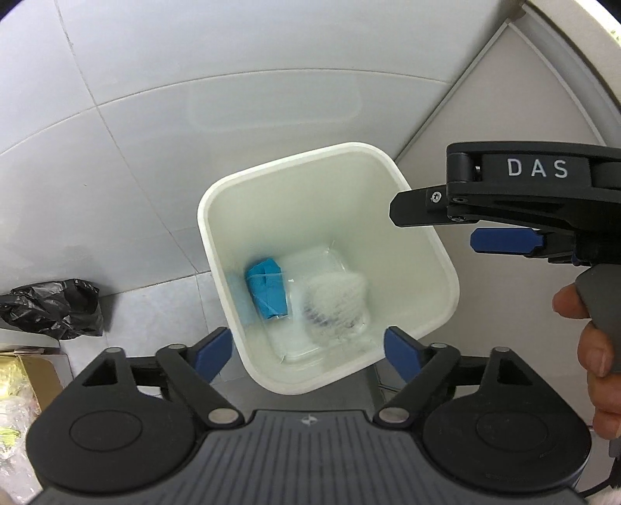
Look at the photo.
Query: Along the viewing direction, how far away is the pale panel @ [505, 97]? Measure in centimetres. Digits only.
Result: 19.7
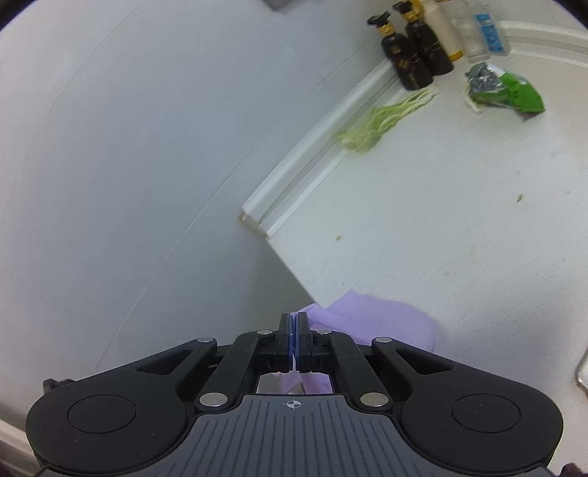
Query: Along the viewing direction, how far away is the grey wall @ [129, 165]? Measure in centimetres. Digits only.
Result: 34.1
